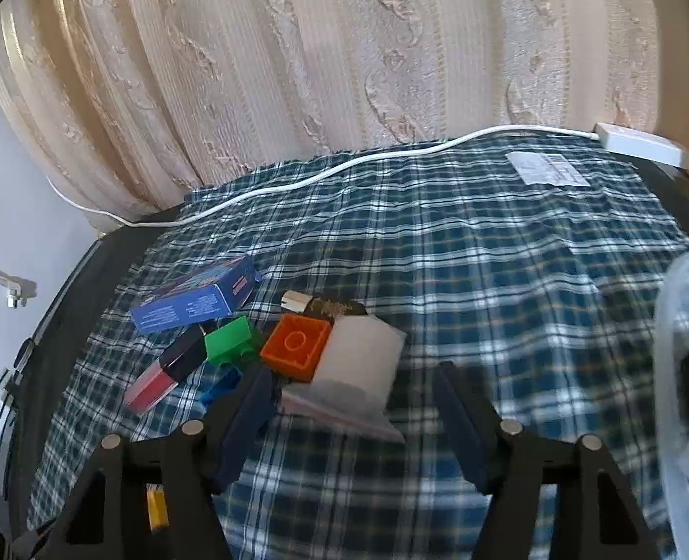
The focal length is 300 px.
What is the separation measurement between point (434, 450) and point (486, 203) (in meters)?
0.204

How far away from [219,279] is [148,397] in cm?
10.8

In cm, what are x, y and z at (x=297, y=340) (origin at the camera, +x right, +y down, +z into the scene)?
(-2.7, 3.4, 16.8)

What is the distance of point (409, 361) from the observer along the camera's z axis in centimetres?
16.0

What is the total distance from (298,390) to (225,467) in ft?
0.213

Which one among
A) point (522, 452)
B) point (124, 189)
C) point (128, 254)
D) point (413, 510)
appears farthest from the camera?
point (124, 189)

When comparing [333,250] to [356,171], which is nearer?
[333,250]

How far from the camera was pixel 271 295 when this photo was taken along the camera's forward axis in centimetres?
22.5

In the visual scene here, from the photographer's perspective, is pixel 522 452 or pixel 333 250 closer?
pixel 522 452

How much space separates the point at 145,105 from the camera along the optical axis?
0.304 meters

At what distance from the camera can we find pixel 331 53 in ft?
0.936

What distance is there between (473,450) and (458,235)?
17.9 centimetres

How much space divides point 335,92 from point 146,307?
0.316 m

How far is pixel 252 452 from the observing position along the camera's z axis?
0.472 feet

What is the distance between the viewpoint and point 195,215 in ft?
1.304

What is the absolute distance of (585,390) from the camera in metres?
0.111

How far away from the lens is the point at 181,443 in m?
0.063

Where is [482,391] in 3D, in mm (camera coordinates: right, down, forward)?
(70, 56, 134)

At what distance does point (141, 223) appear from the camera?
453mm

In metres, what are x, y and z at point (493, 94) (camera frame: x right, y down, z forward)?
(0.178, -0.226, 0.282)

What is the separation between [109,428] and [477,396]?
0.266 metres

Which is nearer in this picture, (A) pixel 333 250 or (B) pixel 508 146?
(A) pixel 333 250

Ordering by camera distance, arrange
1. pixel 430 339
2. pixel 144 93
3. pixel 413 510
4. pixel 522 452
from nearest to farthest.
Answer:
pixel 522 452 → pixel 413 510 → pixel 430 339 → pixel 144 93
